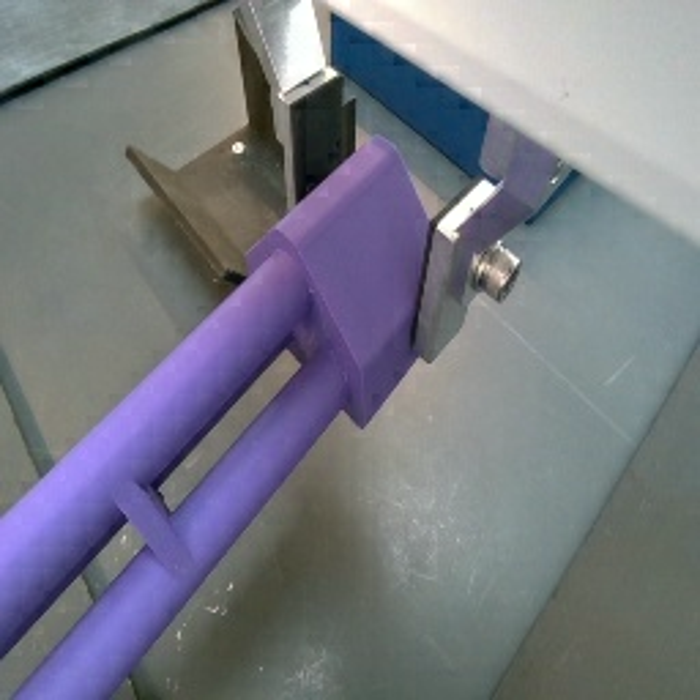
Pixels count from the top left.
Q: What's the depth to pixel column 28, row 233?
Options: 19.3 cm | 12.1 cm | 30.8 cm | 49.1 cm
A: 30.8 cm
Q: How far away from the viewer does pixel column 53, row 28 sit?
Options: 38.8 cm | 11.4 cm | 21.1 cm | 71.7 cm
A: 38.8 cm
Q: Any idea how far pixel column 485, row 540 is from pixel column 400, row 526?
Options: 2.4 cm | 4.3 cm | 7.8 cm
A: 4.3 cm
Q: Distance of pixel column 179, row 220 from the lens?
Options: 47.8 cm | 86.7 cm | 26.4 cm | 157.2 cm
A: 26.4 cm
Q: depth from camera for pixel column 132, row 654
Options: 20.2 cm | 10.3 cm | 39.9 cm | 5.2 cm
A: 10.3 cm
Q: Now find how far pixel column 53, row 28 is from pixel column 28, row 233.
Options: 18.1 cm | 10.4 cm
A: 18.1 cm
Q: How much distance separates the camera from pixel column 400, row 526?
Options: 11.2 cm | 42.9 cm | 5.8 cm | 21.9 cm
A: 21.9 cm
